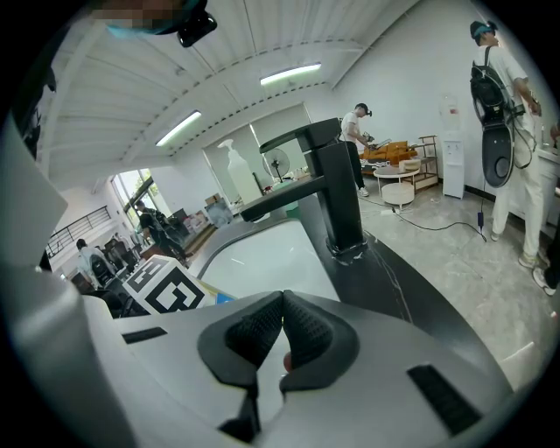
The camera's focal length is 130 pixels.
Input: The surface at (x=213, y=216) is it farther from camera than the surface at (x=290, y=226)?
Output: Yes.
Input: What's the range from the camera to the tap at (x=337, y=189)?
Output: 0.16 meters.
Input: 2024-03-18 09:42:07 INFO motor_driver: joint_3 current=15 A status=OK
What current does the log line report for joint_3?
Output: The log line reports a current of 15 A for joint_3.
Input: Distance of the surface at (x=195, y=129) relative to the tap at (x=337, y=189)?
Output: 4.68 meters.
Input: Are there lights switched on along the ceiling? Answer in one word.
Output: Yes
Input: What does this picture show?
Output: It shows a wide-angle view from a gripper in front of a sink with a black tap, in a bright room where several people are standing or working.
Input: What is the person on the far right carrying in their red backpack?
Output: The backpack worn by the person on the far right is black, not red, and its contents can't be seen.
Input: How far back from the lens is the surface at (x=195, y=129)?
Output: 2.90 meters.
